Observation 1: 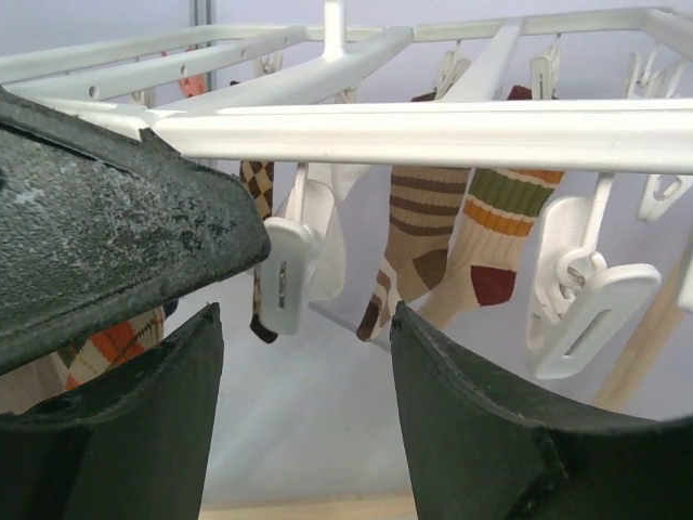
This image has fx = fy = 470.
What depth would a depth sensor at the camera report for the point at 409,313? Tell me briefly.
Roughly 5.3 inches.
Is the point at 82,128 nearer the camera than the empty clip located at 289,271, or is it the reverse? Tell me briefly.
The point at 82,128, it seems.
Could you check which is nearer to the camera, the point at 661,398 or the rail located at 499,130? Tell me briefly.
The rail located at 499,130 is nearer.
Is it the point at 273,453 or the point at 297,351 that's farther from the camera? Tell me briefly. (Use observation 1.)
Looks like the point at 297,351.
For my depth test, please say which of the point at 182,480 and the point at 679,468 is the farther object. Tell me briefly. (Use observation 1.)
The point at 182,480.
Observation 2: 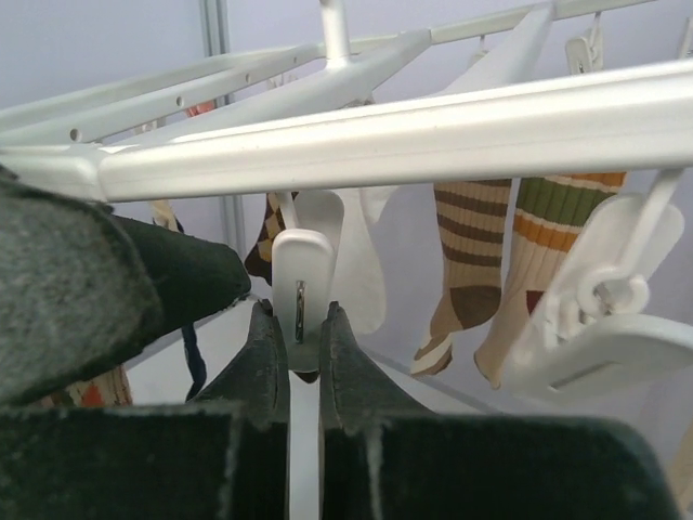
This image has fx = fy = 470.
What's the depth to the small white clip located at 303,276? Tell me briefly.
Estimated at 4.8 inches.
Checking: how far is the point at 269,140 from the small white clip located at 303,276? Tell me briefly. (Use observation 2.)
Approximately 1.4 inches.
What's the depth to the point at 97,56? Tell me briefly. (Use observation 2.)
Approximately 24.1 inches.
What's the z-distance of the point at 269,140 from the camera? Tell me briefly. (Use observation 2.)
It's roughly 4.5 inches from the lens.
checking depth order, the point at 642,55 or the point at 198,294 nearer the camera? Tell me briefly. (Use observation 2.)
Should be the point at 198,294.
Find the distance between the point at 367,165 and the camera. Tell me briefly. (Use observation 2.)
The camera is 4.3 inches from the point at 367,165.
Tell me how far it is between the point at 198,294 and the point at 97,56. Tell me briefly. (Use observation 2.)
Around 25.4 inches.
